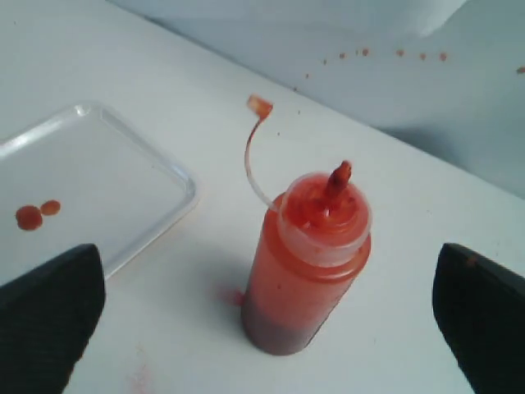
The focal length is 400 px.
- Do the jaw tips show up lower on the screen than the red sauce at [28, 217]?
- yes
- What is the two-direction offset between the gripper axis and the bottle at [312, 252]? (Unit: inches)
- right: 1.1 in, down: 1.8 in
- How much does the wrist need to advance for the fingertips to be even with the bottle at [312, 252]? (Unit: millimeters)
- roughly 100 mm
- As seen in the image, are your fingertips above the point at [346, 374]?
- yes
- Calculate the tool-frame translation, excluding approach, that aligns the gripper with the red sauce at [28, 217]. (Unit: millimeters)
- left: 222 mm, down: 95 mm
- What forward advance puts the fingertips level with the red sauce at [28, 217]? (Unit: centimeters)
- roughly 25.5 cm
